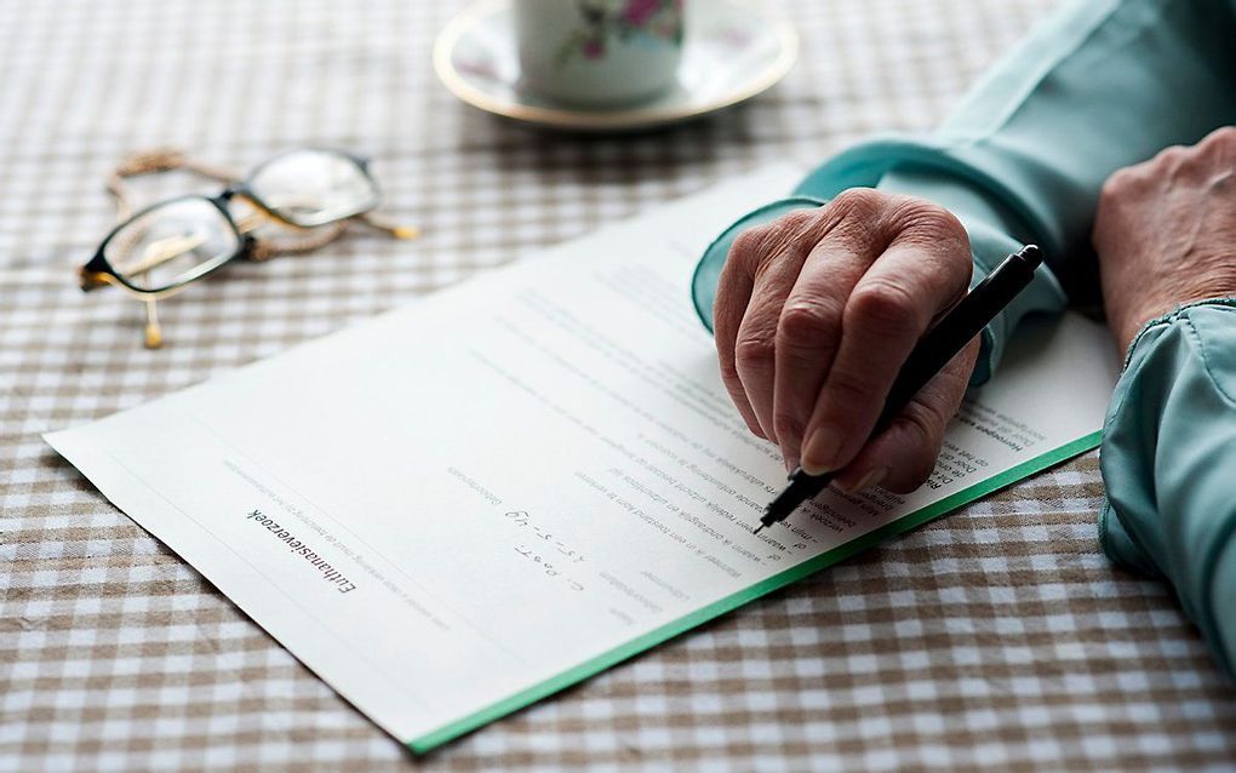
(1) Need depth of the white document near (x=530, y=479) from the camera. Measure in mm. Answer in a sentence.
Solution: Seen from the camera, the white document near (x=530, y=479) lies at a depth of 608 mm.
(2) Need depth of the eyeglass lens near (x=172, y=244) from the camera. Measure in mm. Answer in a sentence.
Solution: Seen from the camera, the eyeglass lens near (x=172, y=244) lies at a depth of 730 mm.
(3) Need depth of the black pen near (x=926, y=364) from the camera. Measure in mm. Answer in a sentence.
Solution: Seen from the camera, the black pen near (x=926, y=364) lies at a depth of 569 mm.
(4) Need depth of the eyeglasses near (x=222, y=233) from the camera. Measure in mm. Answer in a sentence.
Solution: Seen from the camera, the eyeglasses near (x=222, y=233) lies at a depth of 737 mm.
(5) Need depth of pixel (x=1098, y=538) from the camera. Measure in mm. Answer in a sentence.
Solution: Seen from the camera, pixel (x=1098, y=538) lies at a depth of 577 mm.
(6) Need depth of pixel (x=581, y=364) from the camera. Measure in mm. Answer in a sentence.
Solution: Seen from the camera, pixel (x=581, y=364) lies at a depth of 662 mm.
